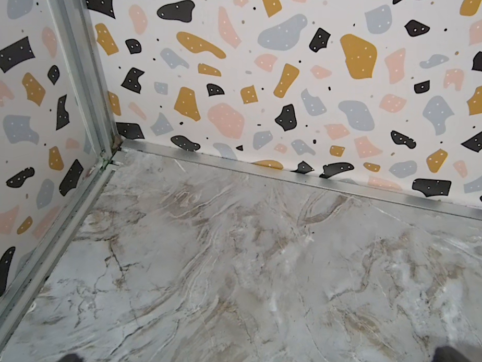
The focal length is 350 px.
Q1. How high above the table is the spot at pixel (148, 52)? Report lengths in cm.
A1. 13.9

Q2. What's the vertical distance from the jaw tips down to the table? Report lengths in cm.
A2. 27.7

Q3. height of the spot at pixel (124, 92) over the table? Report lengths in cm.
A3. 7.3

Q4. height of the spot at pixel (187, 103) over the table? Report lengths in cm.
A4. 7.2

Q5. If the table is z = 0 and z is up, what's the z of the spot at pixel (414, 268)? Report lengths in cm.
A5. 0.0

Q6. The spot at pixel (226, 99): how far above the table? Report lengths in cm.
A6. 8.9

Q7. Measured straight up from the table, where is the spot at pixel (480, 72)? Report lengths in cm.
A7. 18.4

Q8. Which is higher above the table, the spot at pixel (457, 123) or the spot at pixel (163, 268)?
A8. spot at pixel (457, 123)

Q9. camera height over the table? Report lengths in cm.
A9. 37.9

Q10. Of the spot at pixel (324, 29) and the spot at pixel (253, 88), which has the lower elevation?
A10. spot at pixel (253, 88)

